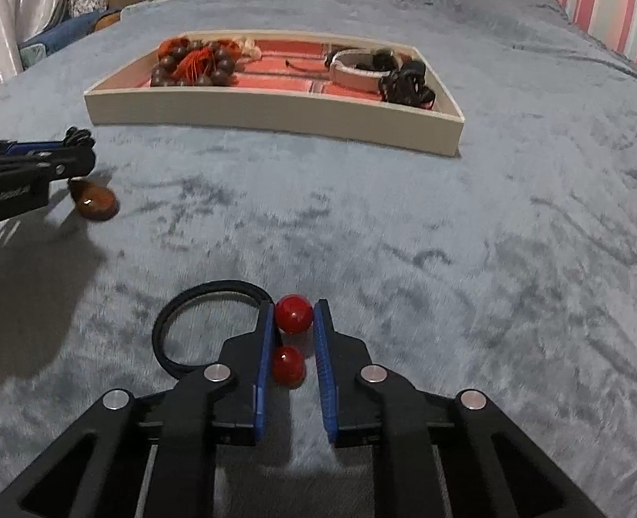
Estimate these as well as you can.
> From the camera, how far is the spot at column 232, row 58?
roughly 0.300 m
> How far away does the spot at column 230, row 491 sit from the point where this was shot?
roughly 0.094 m
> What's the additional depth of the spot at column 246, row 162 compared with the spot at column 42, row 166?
roughly 0.104 m
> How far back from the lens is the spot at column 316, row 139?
roughly 0.232 m
